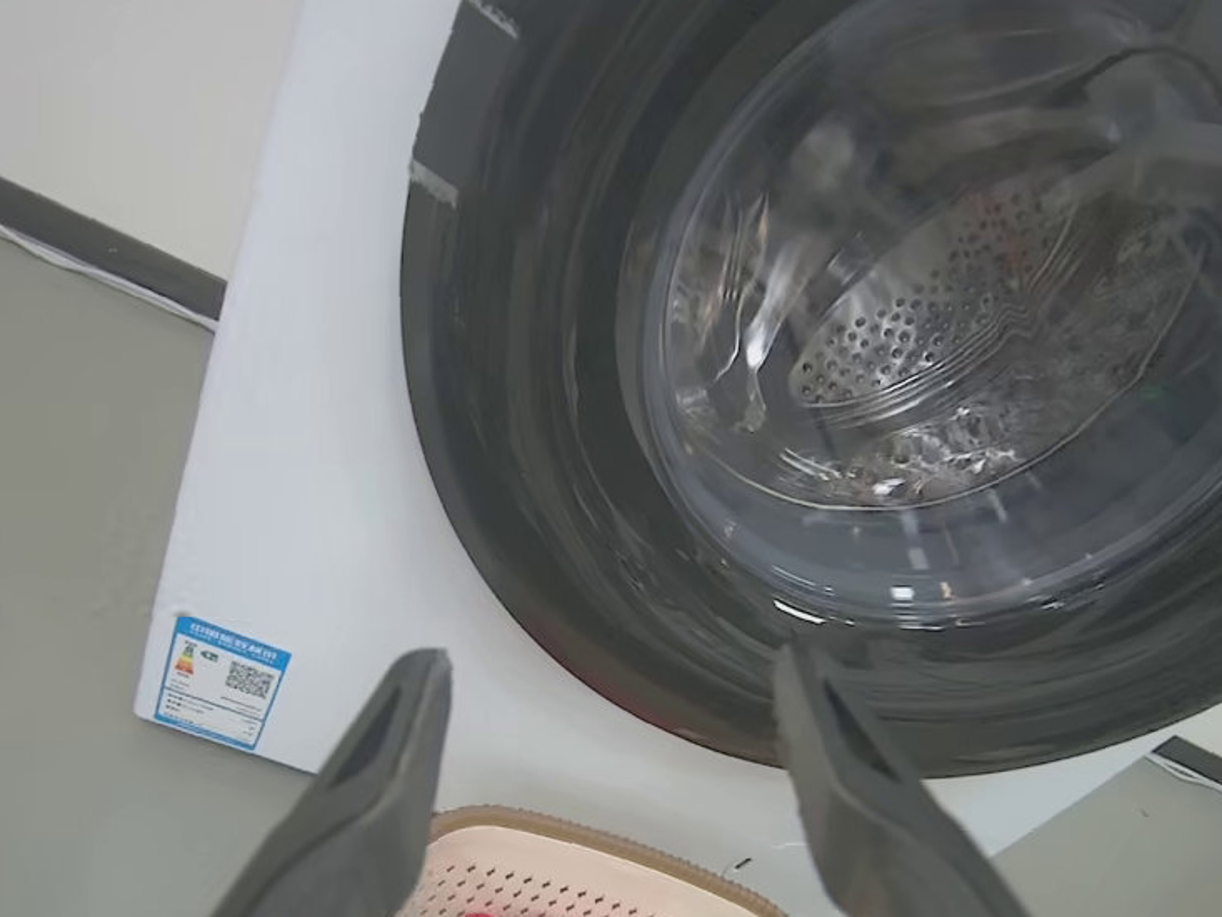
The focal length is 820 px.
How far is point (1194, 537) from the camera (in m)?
0.391
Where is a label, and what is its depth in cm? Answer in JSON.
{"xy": [220, 682], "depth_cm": 50.1}
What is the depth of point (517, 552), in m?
0.393
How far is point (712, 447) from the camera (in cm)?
39.6
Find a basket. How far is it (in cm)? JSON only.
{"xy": [517, 866], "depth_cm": 48.7}
